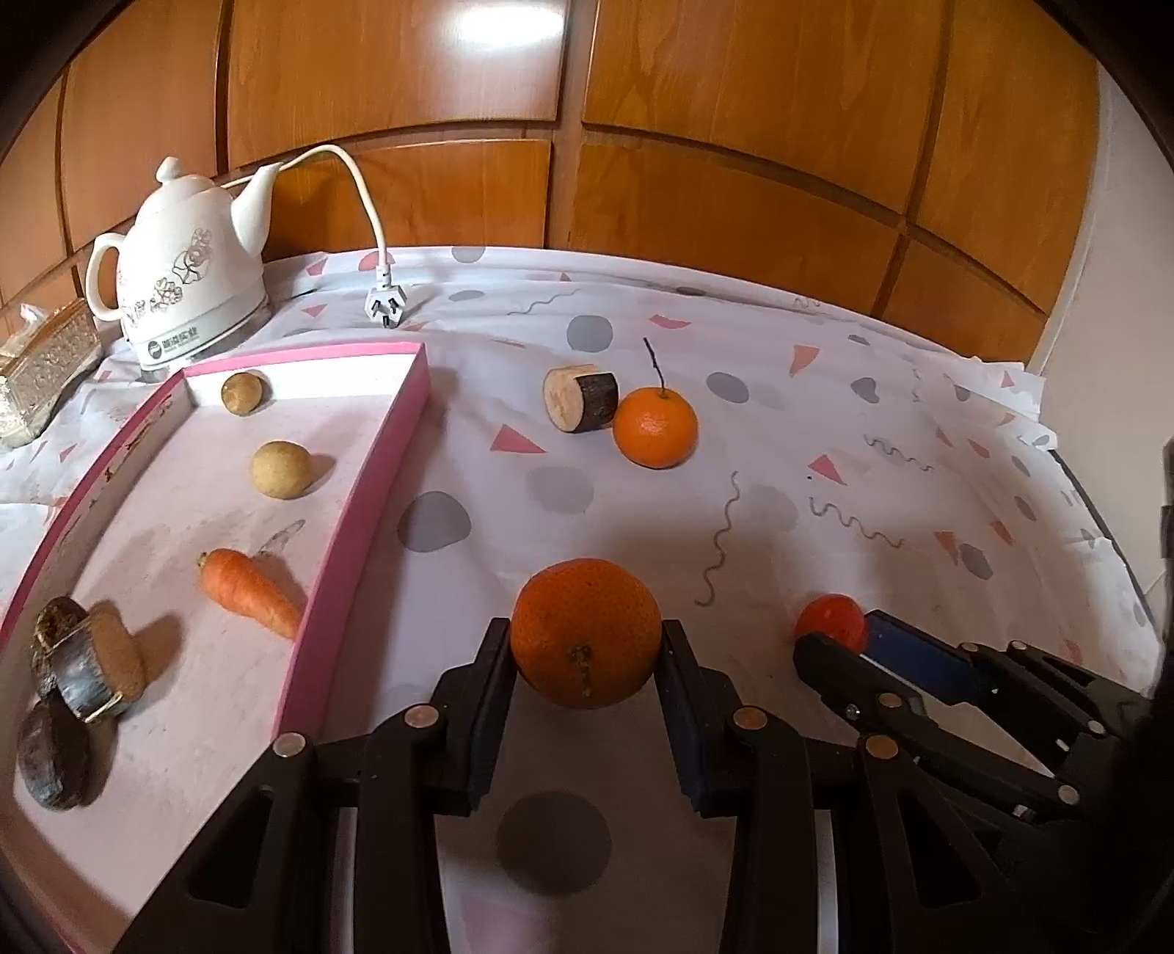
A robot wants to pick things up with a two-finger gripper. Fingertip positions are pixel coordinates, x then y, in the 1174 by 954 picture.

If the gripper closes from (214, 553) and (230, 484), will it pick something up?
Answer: No

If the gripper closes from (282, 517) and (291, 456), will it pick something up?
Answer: Yes

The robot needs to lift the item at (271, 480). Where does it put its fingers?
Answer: [[233, 495], [344, 473]]

